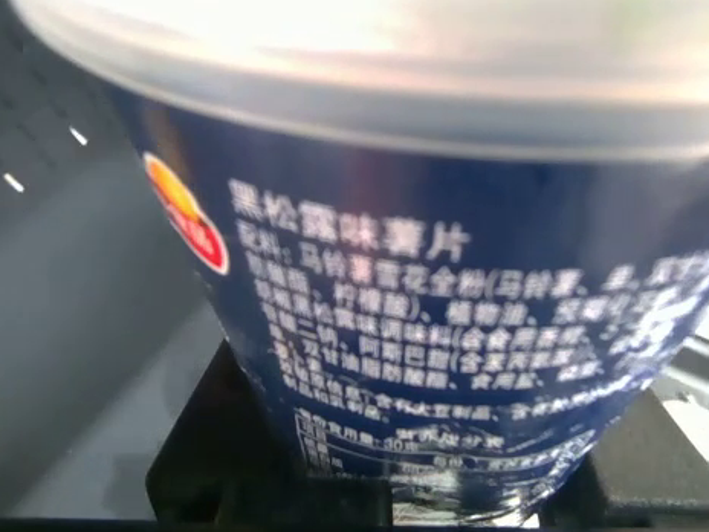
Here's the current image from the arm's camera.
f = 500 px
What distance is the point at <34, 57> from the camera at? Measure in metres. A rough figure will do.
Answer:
0.31 m
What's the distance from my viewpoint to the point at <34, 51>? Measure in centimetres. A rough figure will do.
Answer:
31 cm
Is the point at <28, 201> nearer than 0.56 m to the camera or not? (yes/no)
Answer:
yes
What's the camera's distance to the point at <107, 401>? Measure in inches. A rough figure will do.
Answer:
10 in
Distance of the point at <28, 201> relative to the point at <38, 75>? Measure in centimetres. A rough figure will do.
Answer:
8 cm
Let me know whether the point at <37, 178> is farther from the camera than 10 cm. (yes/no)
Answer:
yes
